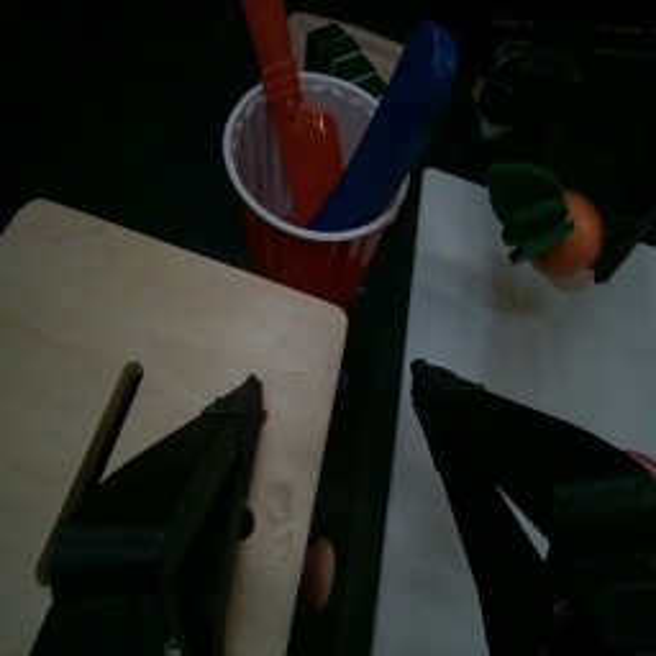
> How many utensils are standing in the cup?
There are two utensils standing in it.
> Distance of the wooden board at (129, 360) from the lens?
0.151 meters
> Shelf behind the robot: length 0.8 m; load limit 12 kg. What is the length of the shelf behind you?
0.8 m
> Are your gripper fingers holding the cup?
No, the cup is beyond the fingers and isn't being held.
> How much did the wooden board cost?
I can't tell its price from the photo.
